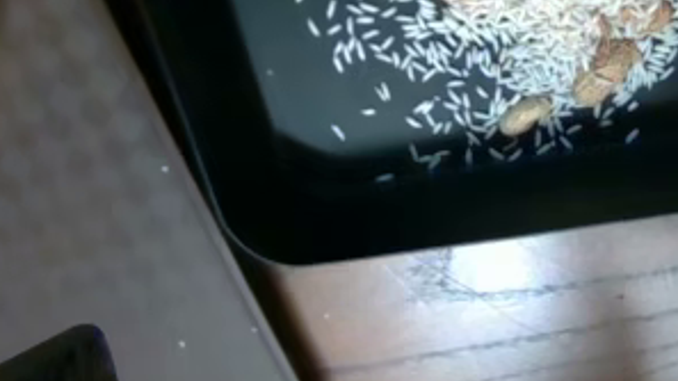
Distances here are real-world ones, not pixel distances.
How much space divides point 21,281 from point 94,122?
9.1 centimetres

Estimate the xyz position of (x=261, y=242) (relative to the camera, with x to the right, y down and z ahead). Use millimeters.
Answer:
(-26, 18, 274)

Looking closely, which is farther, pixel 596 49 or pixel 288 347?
pixel 288 347

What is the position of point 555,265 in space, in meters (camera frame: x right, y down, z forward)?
(0.088, 0.030, 0.292)

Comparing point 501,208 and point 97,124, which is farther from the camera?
point 97,124

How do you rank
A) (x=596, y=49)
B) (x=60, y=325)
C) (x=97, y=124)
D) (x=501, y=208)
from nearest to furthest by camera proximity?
1. (x=596, y=49)
2. (x=501, y=208)
3. (x=97, y=124)
4. (x=60, y=325)

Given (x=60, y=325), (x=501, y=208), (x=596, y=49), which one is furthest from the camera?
(x=60, y=325)

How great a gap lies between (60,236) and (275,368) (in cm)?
10.7

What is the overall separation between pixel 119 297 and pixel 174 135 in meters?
0.090

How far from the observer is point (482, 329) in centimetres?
31.5

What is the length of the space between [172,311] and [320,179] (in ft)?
0.321

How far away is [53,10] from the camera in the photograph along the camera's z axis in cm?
29.1

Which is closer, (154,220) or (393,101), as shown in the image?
(393,101)

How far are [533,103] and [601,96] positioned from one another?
0.024m

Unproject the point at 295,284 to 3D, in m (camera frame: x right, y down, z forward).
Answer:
(-0.016, 0.039, 0.327)

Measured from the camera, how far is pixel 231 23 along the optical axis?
27.4 cm

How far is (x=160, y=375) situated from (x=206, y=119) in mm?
152

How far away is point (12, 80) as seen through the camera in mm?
310

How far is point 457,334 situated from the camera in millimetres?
319

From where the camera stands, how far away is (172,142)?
29.3cm

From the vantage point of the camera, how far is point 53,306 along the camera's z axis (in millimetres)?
360

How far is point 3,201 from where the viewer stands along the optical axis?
1.112 feet

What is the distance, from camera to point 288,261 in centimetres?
27.0
